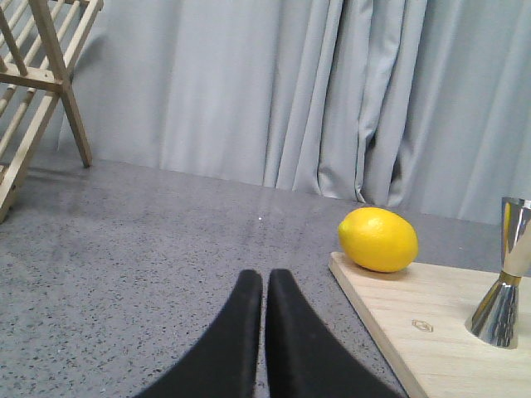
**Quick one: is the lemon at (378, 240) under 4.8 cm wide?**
Nope.

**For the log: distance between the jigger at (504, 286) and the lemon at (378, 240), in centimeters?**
10.8 cm.

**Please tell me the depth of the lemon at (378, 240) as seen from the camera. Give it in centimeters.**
39.7 cm.

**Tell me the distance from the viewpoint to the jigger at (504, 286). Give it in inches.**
13.2 in.

